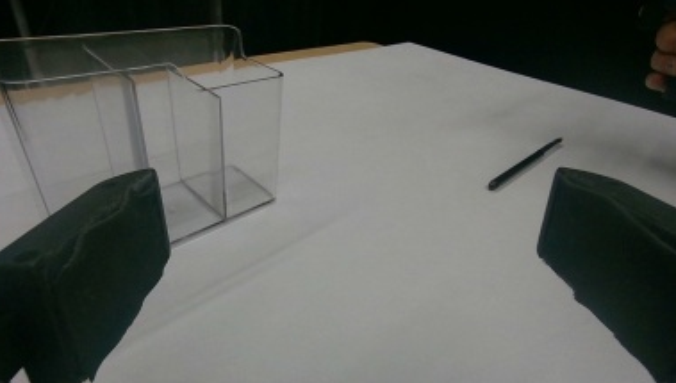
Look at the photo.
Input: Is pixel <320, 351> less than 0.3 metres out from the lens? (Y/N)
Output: Y
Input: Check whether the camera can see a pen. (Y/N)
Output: Y
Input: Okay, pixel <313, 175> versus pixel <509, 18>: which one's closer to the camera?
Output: Pixel <313, 175>
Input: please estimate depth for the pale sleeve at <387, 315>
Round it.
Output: Not in view
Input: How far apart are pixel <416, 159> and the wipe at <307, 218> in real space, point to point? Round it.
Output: Not in frame
